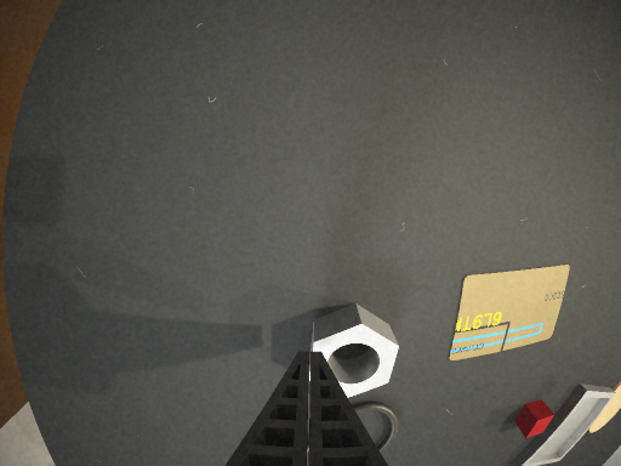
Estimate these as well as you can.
In this image, the tray at x=568, y=427 is behind the card at x=507, y=310 by roughly 3.0 centimetres.
The nut at x=355, y=330 is at a depth of 11.7 centimetres.
Along the camera's viewing axis, the block at x=534, y=418 is 14.0 centimetres out.
Measured from the camera, the spot at x=590, y=197 is 12.2 centimetres away.
